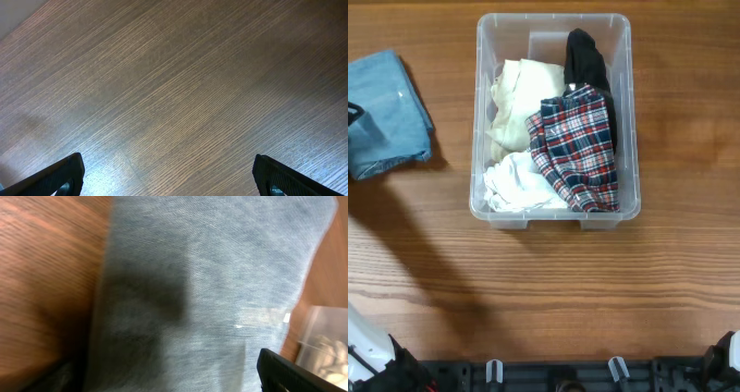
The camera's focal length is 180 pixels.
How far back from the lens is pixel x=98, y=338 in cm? 10.2
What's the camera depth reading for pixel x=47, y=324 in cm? 9.0
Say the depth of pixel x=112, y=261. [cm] 10.1
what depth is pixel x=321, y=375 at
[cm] 25.0
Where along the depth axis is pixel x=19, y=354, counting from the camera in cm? 8.5
